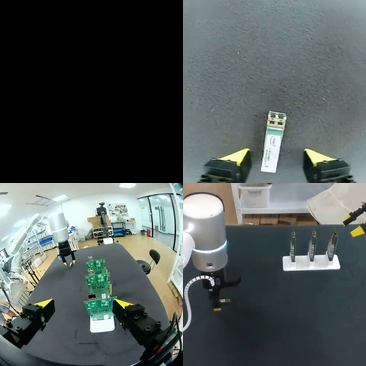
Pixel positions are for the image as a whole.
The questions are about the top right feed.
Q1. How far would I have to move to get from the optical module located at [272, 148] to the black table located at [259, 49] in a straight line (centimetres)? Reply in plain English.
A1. Straight line: 8.5 cm.

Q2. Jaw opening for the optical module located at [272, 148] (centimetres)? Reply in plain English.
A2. About 1.3 cm across.

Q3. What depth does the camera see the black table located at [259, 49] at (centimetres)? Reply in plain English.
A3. The depth is 9.7 cm.

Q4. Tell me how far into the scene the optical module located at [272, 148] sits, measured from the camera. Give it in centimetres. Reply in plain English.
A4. 9.8 cm from the camera.

